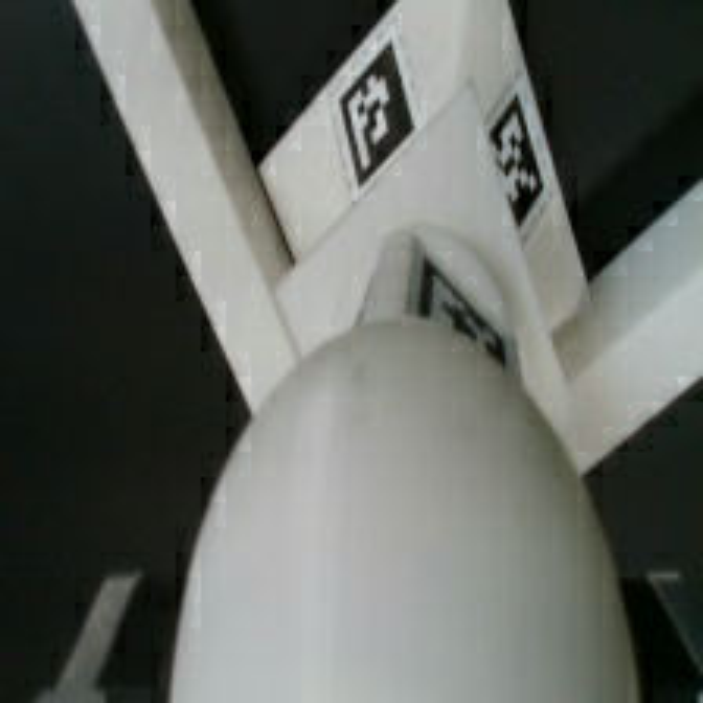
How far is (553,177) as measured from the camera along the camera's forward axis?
16.2cm

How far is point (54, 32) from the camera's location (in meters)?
0.174

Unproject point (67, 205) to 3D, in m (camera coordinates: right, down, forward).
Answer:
(-0.109, -0.030, 0.187)

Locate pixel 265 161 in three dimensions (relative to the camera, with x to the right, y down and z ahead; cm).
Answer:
(-3.1, -3.6, 17.0)

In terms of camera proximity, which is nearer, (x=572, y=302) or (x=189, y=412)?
(x=572, y=302)

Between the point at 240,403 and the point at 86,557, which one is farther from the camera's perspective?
the point at 86,557

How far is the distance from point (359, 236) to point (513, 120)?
6.6 cm

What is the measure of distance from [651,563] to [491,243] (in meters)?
0.143

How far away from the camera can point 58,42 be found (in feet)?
0.572

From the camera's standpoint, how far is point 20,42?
17.5cm

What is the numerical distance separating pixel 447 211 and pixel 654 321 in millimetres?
80

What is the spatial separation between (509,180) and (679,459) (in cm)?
10.3

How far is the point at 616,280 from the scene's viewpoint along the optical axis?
173 millimetres

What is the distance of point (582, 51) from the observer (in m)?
0.164

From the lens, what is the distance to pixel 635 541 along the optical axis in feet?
0.669

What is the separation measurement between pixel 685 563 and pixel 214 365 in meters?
0.197

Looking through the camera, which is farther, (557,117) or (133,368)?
(133,368)

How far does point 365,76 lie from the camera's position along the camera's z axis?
0.158 metres

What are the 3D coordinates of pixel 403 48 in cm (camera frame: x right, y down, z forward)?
(1.5, -5.2, 15.4)

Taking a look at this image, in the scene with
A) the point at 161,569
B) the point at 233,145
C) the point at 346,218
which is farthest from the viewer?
the point at 161,569

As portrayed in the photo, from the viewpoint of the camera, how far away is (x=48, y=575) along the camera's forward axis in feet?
0.739

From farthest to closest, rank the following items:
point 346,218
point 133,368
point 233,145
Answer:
point 133,368, point 233,145, point 346,218

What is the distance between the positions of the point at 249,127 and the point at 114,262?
0.062m
